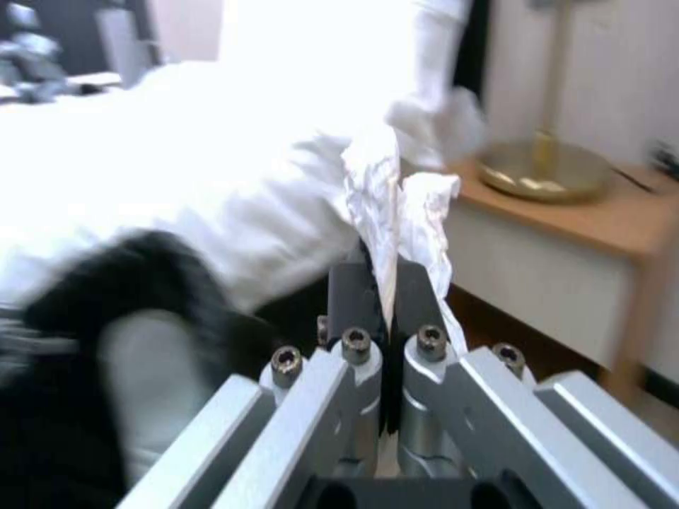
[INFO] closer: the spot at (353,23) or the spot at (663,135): spot at (663,135)
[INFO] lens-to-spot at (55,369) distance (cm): 32
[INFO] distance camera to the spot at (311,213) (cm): 60
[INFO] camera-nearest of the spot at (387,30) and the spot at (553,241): spot at (553,241)
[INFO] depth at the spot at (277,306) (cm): 62
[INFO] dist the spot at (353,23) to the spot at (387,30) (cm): 14
